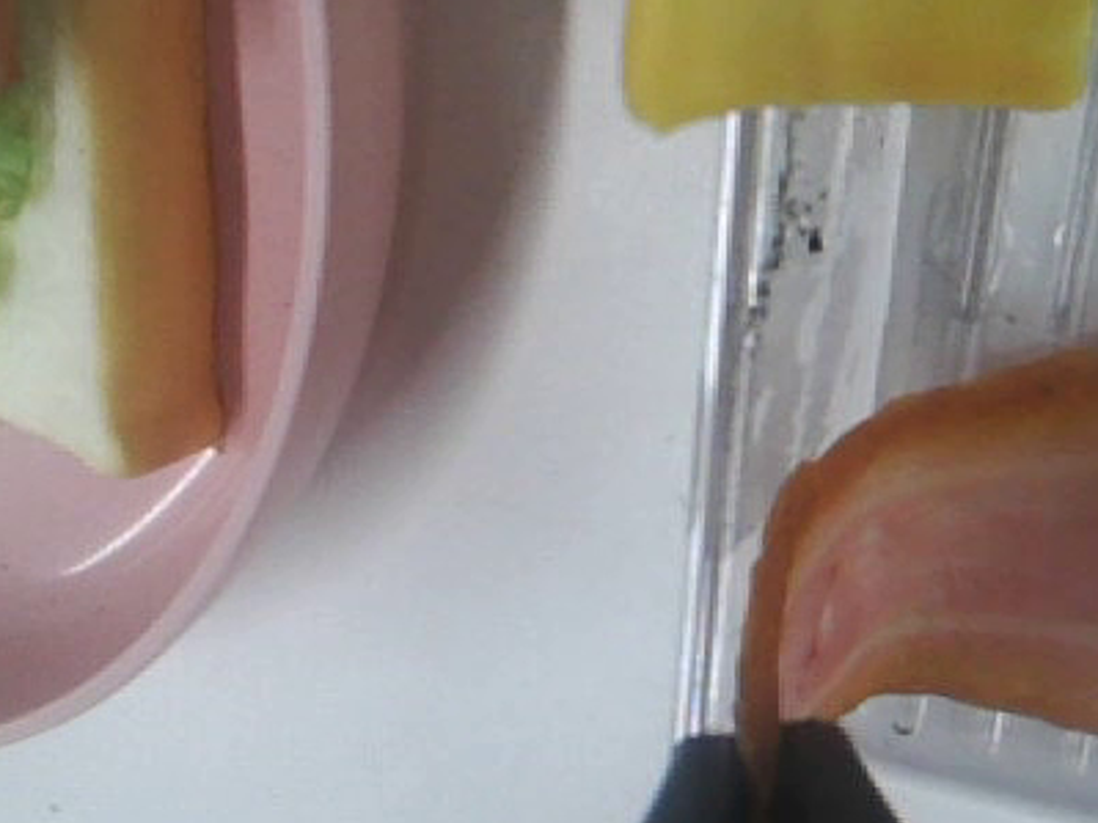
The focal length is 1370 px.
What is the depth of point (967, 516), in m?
0.158
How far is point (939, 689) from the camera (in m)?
0.165
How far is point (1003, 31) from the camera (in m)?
0.140
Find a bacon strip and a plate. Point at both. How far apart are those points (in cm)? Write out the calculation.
Bacon strip: at (1055, 538), depth ≈ 15.7 cm
Plate: at (23, 579), depth ≈ 21.3 cm
Offset in the image plane ≈ 14.6 cm
Depth offset = 21.3 - 15.7 = 5.6 cm
Straight-line distance = √(offset in the image plane² + depth offset²) = √(14.6² + 5.6²) = 15.6 cm
